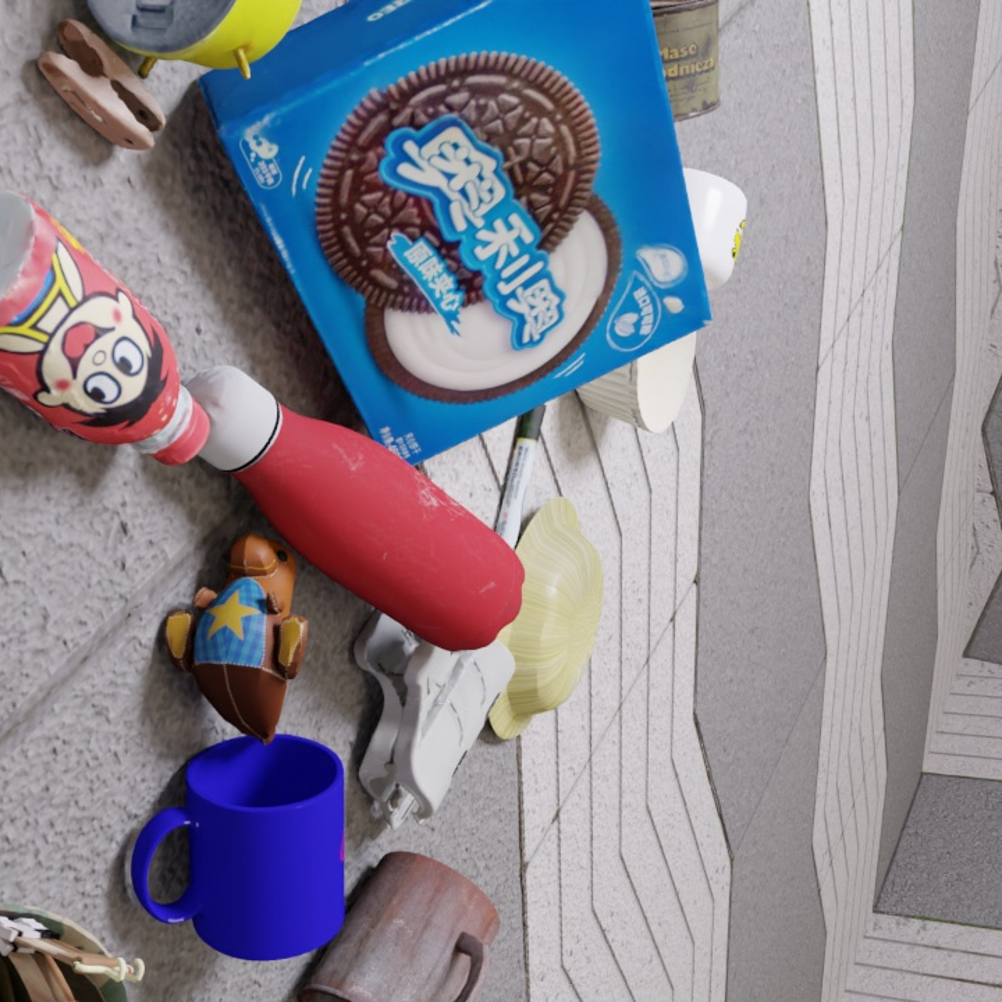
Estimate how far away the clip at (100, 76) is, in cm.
51.1
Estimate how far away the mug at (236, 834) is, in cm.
64.2
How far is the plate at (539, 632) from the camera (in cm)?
94.5
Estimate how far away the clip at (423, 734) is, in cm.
79.7
